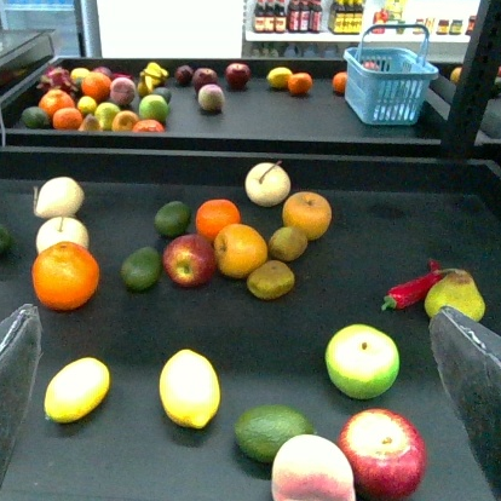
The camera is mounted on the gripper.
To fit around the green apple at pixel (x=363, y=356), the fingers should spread 8.2 cm.
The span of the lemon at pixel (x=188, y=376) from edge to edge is 6.6 cm.
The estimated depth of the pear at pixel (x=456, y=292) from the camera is 64.8 cm.
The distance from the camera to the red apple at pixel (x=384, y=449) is 45.6 cm.
